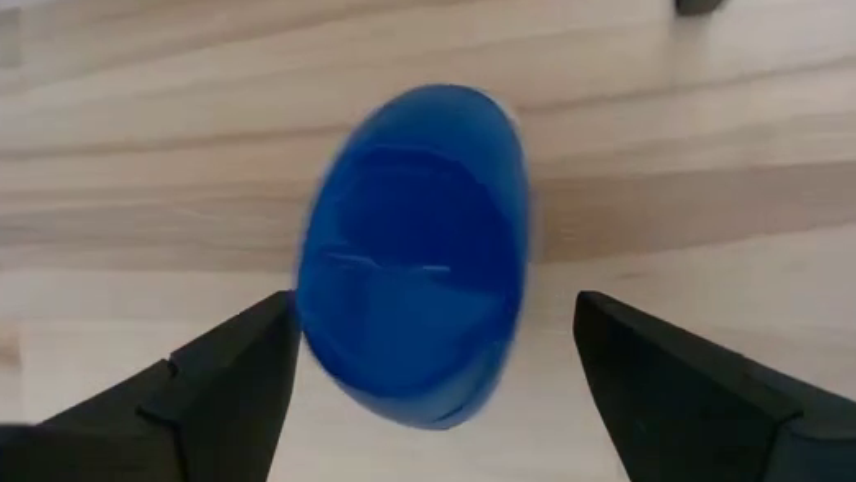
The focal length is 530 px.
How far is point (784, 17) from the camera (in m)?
0.15
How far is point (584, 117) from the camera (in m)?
0.17
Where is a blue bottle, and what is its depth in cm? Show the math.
Location: (414, 263)
Opposite edges: (306, 231), (524, 272)
Size in pixels = sqrt((524 - 306)**2 + (272 - 231)**2) = 222 px
Physical size ~ 3.9 cm
Depth = focal length * physical size / size in pixels = 530 * 3.9 / 222 = 9.3 cm
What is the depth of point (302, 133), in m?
0.20
